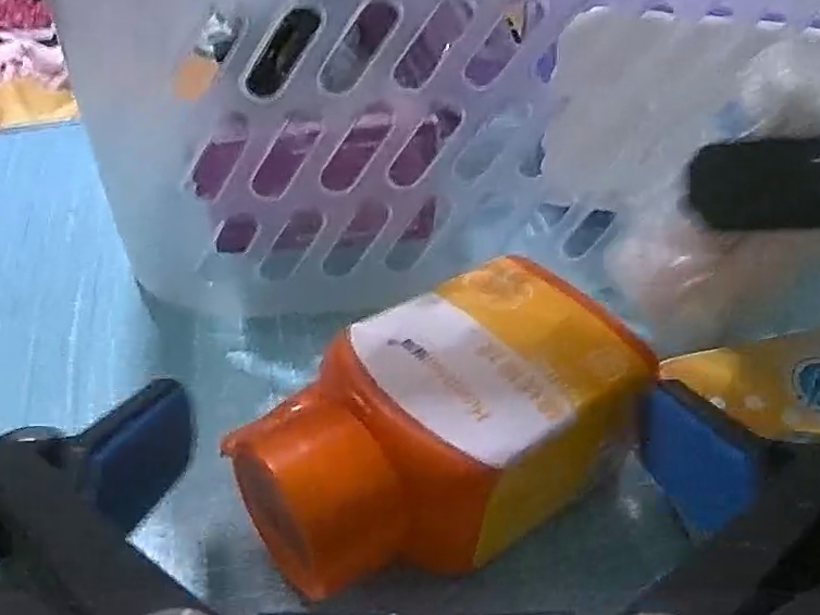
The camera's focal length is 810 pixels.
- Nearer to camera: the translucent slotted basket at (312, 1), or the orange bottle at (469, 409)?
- The orange bottle, by the look of it.
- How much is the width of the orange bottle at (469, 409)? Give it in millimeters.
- Around 52 millimeters across.
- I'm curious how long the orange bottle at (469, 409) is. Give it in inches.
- Around 3.2 inches long.
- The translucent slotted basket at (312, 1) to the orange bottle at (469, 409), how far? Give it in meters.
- About 0.090 meters apart.
